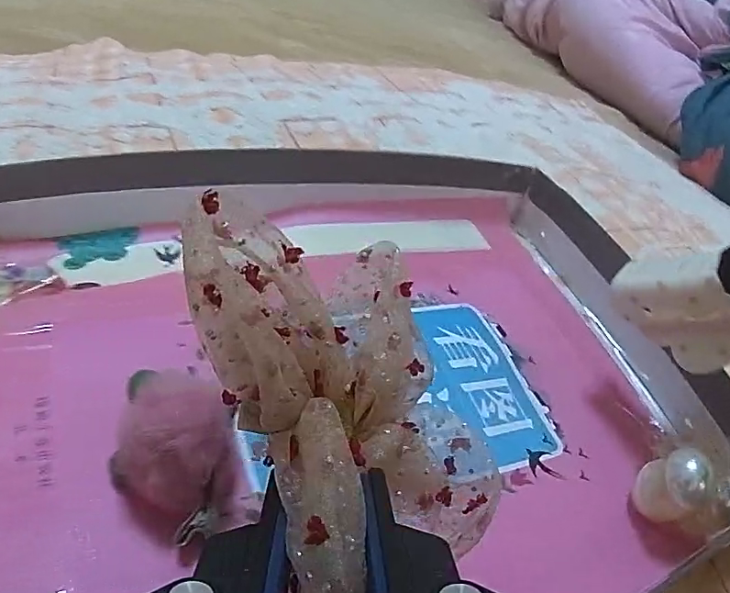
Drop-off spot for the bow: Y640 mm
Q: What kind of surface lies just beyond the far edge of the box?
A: A white and peach patterned cloth.
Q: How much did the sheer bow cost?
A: Can't tell from the photo.
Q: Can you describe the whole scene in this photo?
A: A dark gripper holds a sheer beige bow with red specks over a shallow open box with a pink, printed bottom. A fuzzy pink ball and a pearl ornament are also in the box. Around it is a pale patterned cloth, and part of someone in pink clothing shows at the top right.
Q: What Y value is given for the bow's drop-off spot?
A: Y640 mm
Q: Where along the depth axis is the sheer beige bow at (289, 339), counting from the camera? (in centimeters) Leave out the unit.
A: 11.5
